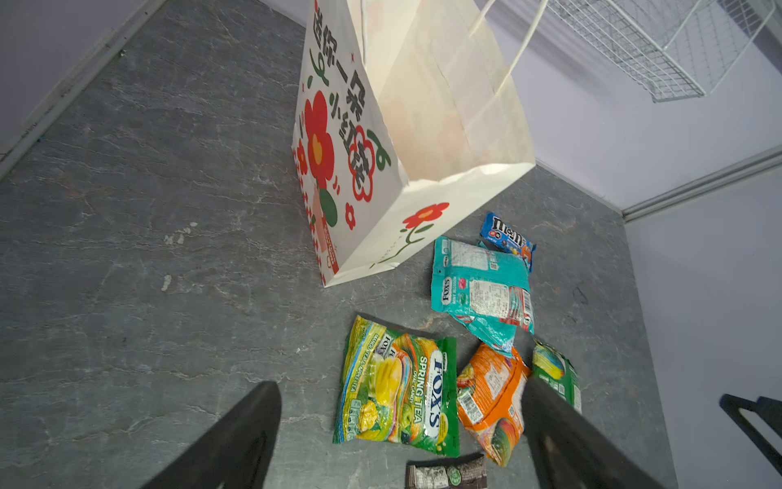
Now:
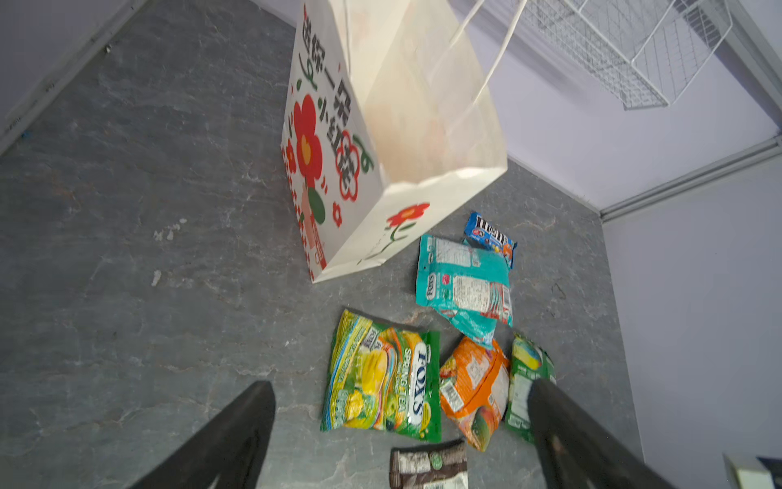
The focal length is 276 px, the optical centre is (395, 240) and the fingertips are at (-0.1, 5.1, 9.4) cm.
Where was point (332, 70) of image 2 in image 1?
[344, 62]
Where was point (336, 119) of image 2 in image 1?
[349, 114]
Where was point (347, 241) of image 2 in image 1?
[360, 243]
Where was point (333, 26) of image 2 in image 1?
[346, 14]
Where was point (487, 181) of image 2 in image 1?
[513, 177]
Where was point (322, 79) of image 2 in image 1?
[334, 73]
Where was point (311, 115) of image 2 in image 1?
[323, 112]
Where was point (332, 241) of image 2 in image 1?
[345, 243]
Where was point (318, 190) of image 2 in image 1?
[330, 191]
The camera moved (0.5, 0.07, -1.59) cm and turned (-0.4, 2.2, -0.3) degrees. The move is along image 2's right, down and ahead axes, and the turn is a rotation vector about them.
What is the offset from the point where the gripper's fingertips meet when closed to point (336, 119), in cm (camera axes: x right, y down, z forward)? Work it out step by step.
Match in image 1: (349, 114)
Lens distortion: small
Without the rotation = (349, 114) rotated by (0.4, -2.2, 0.3) degrees = (339, 110)
Parallax in y = 110 - 119 = -9 px, too small to triangulate
Depth ≈ 21.9 cm
Right of the camera ≈ -4.7 cm
Down from the camera ≈ -9.0 cm
Offset = (right, down, depth) - fingertips = (-4.7, -9.0, 21.9) - (-0.1, 5.1, 9.4) = (-4.6, -14.1, 12.5) cm
Is that point where the fingertips would close? no
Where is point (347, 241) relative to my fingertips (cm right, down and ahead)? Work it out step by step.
Match in image 1: (360, 243)
Lens distortion: small
Without the rotation = (360, 243) rotated by (0.4, -2.2, 0.3) degrees = (349, 241)
Parallax in x = 349 - 347 = 2 px, too small to triangulate
Depth ≈ 24.4 cm
Right of the camera = (x - centre x) × depth / focal length = (347 - 395) × 24.4 / 276 = -4.2 cm
Down from the camera = (y - centre y) × depth / focal length = (241 - 240) × 24.4 / 276 = 0.1 cm
Offset = (right, down, depth) - fingertips = (-4.2, 0.1, 24.4) - (-0.1, 5.1, 9.4) = (-4.1, -5.0, 15.0) cm
Is that point where the fingertips would close? no
